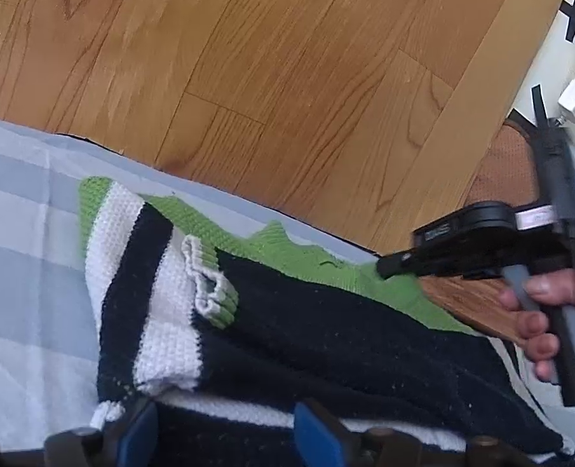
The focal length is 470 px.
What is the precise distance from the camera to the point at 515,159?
1.913 feet

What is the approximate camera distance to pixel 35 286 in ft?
0.623

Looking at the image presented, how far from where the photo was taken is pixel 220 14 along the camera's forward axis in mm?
402

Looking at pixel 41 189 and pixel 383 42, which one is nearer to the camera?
pixel 41 189

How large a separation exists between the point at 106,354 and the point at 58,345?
24mm

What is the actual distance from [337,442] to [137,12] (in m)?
0.395

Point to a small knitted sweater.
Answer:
(284, 333)

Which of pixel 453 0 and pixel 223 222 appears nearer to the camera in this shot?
pixel 223 222

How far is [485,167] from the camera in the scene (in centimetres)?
57.0

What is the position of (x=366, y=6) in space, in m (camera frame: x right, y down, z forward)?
(0.085, -0.231, 0.438)

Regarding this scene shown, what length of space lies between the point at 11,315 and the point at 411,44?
45.9cm

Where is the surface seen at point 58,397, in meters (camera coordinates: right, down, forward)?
(-0.081, 0.057, 0.147)

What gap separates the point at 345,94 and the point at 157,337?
36.8cm

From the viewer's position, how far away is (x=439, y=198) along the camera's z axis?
567 millimetres

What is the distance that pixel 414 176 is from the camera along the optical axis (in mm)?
546

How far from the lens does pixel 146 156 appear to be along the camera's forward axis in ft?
1.426

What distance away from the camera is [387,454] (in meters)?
0.086

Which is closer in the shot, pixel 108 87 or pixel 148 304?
pixel 148 304
